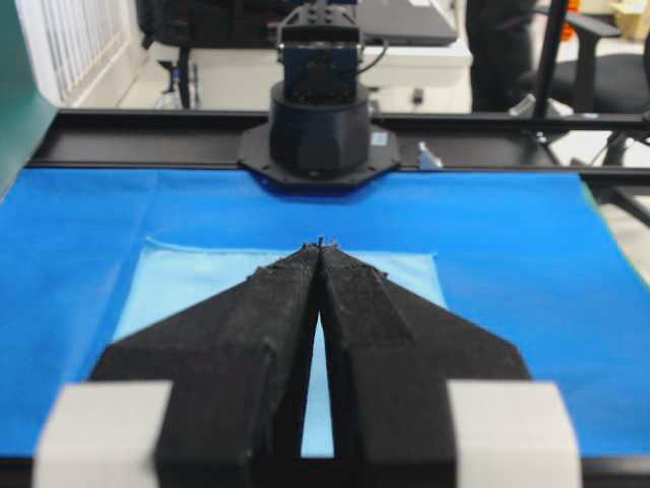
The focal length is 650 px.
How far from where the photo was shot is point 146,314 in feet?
1.770

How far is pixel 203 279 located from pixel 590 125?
57.9 centimetres

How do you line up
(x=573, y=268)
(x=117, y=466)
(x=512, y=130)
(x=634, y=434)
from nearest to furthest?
(x=117, y=466) → (x=634, y=434) → (x=573, y=268) → (x=512, y=130)

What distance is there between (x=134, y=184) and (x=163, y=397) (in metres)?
0.709

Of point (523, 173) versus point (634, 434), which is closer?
point (634, 434)

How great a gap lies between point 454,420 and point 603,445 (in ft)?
1.376

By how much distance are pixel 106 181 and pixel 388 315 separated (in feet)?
2.331

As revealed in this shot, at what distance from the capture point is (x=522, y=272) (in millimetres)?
602

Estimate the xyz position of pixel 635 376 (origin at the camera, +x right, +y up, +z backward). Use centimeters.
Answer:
(24.3, -10.3, -48.5)

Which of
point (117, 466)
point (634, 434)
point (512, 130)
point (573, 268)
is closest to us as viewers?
point (117, 466)

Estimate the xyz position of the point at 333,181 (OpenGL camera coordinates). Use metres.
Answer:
(0.023, 0.065, -0.723)

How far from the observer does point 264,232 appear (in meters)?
0.663

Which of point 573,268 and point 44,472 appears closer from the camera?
point 44,472

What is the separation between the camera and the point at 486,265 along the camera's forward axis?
611 millimetres

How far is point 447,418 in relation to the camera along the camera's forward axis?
6.8cm

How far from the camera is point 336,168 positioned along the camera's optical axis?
73.0 cm

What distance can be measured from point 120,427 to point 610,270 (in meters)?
0.617

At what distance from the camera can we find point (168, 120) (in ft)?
2.917

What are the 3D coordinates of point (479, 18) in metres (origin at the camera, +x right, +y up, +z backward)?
(0.434, 0.576, -1.681)

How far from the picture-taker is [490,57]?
1712mm

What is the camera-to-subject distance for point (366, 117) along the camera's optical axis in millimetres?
726

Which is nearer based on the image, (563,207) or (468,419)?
(468,419)
